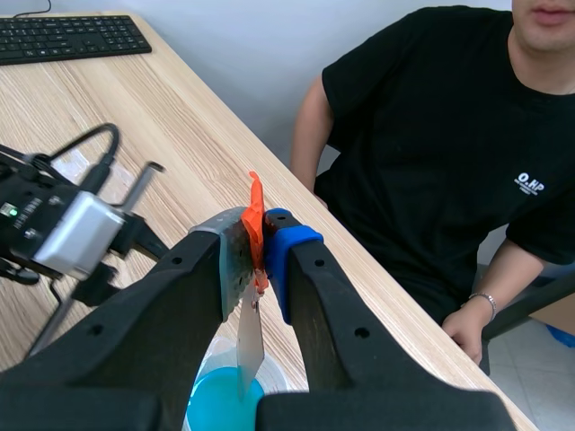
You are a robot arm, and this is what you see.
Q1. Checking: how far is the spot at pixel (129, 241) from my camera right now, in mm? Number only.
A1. 249

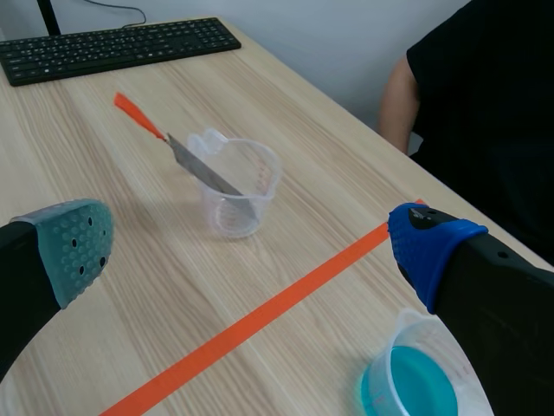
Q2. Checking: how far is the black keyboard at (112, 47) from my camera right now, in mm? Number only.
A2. 605

